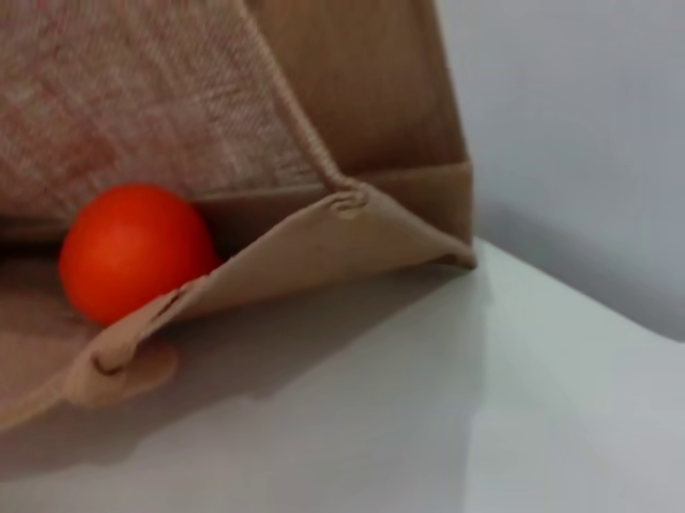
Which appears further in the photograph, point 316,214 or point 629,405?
point 629,405

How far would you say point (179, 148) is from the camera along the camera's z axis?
34.5cm

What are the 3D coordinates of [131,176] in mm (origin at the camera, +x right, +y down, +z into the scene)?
(-121, -45, 359)

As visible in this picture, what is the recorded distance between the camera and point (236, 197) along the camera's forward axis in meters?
0.359

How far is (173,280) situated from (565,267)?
0.230m

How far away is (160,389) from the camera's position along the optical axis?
0.320 metres

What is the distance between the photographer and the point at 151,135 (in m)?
0.340

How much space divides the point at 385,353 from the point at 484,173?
15.3cm

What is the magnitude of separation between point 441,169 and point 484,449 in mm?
142

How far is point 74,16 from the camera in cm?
29.7

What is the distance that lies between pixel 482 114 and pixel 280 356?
0.201 m

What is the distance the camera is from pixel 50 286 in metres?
0.381

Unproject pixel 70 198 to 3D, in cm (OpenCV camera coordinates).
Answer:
(-15.7, -3.4, 36.8)

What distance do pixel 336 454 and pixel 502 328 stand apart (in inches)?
4.34

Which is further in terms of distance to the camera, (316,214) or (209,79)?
(209,79)

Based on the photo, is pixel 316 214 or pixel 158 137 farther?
pixel 158 137

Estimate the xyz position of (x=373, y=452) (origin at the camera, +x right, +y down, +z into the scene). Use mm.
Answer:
(10, 87, 289)

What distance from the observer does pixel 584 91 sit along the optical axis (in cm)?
35.4

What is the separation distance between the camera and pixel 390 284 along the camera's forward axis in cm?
36.7

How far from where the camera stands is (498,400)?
305 mm

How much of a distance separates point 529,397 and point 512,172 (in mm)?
154
